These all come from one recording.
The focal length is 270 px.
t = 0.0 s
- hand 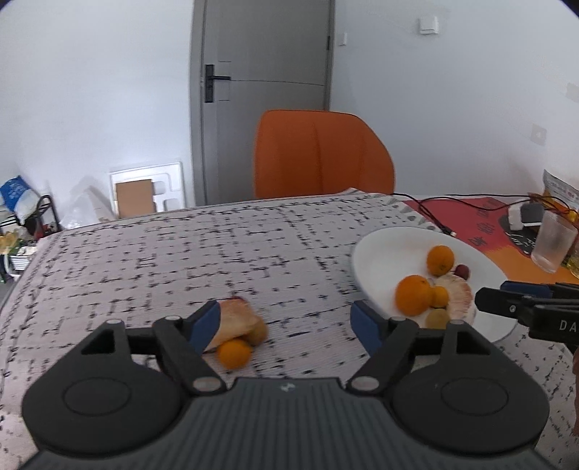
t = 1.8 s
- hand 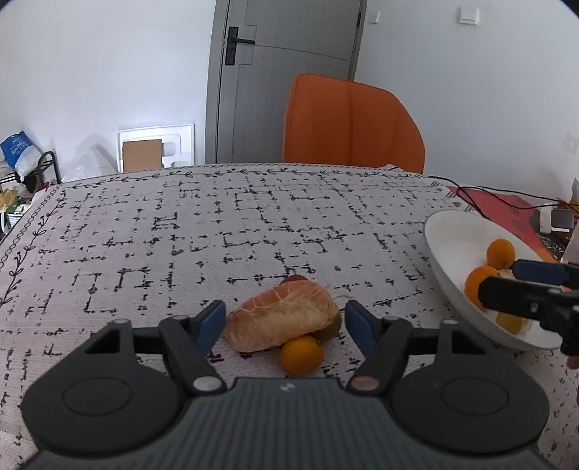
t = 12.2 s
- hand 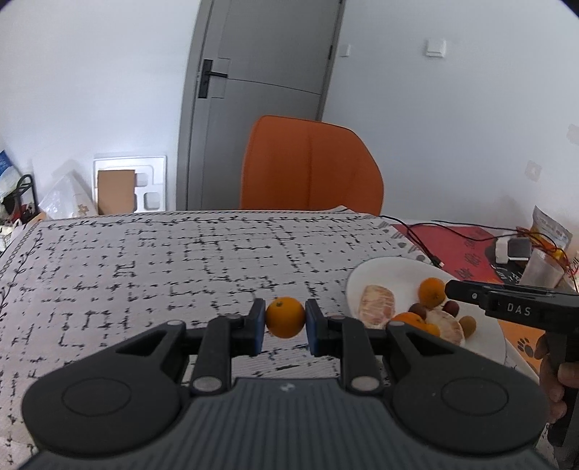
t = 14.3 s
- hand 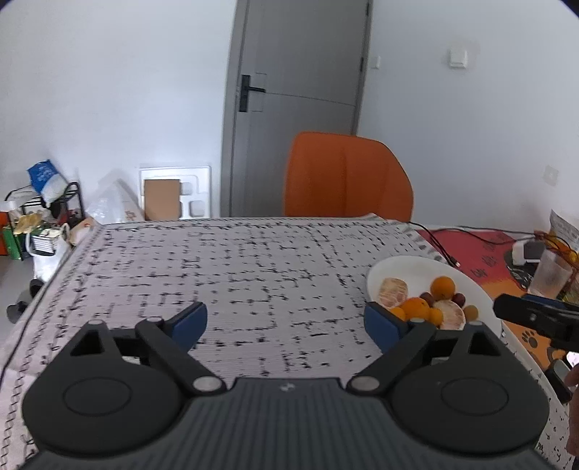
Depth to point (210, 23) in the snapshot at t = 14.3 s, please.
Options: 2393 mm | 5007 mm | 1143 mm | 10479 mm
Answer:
1143 mm
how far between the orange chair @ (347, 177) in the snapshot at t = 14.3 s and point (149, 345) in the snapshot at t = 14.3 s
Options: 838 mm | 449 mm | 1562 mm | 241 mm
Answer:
838 mm
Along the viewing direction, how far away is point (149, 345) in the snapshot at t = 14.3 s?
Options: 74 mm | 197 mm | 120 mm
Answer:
74 mm
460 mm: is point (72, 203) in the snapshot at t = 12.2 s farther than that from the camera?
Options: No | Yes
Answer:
Yes
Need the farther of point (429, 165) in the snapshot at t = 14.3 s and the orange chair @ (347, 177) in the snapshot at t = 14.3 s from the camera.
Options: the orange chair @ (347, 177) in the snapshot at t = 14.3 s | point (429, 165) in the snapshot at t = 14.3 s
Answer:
point (429, 165) in the snapshot at t = 14.3 s
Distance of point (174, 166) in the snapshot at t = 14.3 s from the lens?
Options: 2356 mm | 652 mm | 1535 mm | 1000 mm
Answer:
1535 mm
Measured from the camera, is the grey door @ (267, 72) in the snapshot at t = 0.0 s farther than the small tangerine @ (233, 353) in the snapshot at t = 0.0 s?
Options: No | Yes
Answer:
Yes
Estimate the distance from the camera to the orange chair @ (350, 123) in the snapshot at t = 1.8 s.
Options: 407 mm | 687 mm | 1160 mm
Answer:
687 mm
